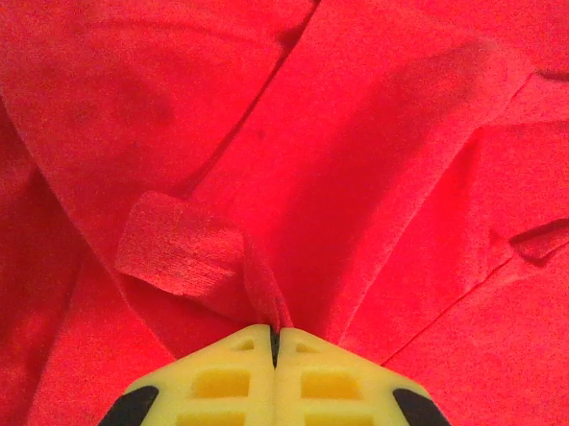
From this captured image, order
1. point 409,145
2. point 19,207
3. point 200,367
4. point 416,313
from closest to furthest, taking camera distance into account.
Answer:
point 200,367
point 19,207
point 409,145
point 416,313

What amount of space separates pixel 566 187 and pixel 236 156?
6.99 inches

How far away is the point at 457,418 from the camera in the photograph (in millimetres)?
185

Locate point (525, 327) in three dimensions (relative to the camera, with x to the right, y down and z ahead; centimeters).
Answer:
(12.3, 5.9, 19.5)

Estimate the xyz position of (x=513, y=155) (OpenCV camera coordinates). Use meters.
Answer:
(0.116, -0.029, 0.193)

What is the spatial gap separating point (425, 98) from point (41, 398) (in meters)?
0.181

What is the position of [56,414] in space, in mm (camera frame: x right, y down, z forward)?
(-79, 70, 127)

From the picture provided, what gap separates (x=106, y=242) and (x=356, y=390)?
0.301 ft

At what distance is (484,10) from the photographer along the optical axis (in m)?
0.186

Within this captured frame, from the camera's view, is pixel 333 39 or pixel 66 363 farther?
pixel 333 39

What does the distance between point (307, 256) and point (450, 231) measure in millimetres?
75

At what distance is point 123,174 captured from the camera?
5.00 inches

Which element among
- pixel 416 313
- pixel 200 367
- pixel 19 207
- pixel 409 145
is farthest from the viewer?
pixel 416 313

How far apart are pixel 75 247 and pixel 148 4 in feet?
0.291

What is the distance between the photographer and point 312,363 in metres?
0.073

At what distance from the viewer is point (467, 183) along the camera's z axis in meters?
0.180

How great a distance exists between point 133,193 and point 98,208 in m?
0.012

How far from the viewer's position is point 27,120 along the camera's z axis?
117mm

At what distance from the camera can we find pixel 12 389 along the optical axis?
0.401 ft

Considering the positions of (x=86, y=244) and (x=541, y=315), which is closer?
(x=86, y=244)

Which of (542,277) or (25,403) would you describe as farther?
(542,277)

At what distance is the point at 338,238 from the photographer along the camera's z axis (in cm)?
14.3

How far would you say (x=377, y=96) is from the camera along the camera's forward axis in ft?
0.519
